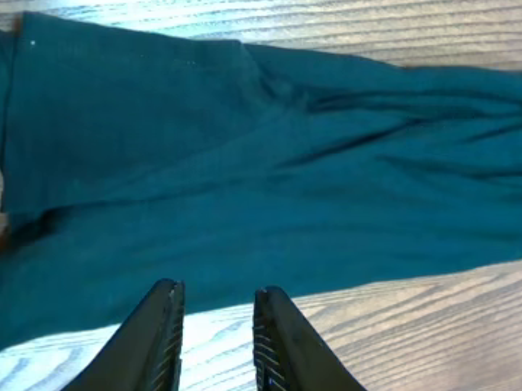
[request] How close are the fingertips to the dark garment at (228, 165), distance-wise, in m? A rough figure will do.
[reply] ~0.19 m
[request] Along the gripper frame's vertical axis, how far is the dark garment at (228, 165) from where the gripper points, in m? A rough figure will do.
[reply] 0.07 m down
